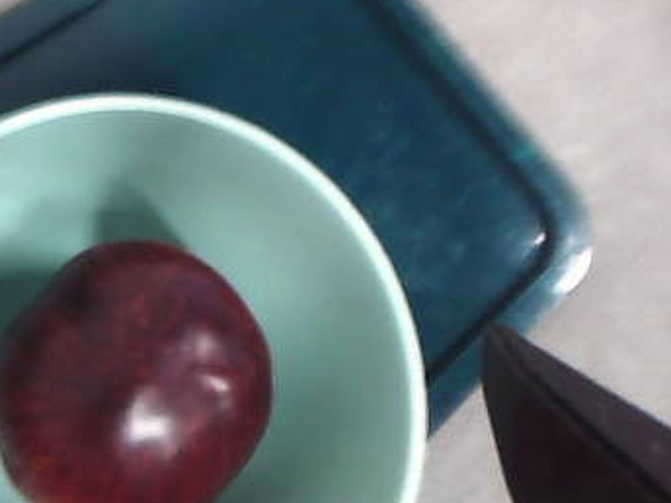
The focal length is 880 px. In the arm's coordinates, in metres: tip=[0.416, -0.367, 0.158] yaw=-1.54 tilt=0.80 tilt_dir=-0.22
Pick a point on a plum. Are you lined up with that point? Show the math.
Plum: pixel (133, 388)
Spot straight below the gripper: (158, 406)
Error right in the image ≈ -0.005 m
Error up in the image ≈ 0.003 m
Image right, in the arm's axes = (cos(yaw), sin(yaw)) = (cos(-1.54), sin(-1.54)) = (0.031, -1.000)
Image up, in the arm's axes = (-sin(yaw), cos(yaw)) = (1.000, 0.031)
Move = error right × image right + error up × image up = -0.005 × (0.031, -1.000) + 0.003 × (1.000, 0.031) = (0.003, 0.005) m
Goal = tip + move = (0.416, -0.367) + (0.003, 0.005) = (0.419, -0.362) m
Length of the move = √(0.003² + 0.005²) = 0.006 m
Lined up (within 0.02 m)? 0.006 < 0.02, so yes
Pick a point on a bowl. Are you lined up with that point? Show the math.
Bowl: pixel (332, 258)
Spot straight below the gripper: (158, 406)
Error right in the image ≈ 0.042 m
Error up in the image ≈ 0.035 m
Image right, in the arm's axes = (cos(yaw), sin(yaw)) = (cos(-1.54), sin(-1.54)) = (0.031, -1.000)
Image up, in the arm's axes = (-sin(yaw), cos(yaw)) = (1.000, 0.031)
Move = error right × image right + error up × image up = 0.042 × (0.031, -1.000) + 0.035 × (1.000, 0.031) = (0.036, -0.041) m
Goal = tip + move = (0.416, -0.367) + (0.036, -0.041) = (0.452, -0.408) m
Length of the move = √(0.036² + (-0.041)²) = 0.055 m
Lined up (within 0.02 m)? 0.055 ≥ 0.02, so no
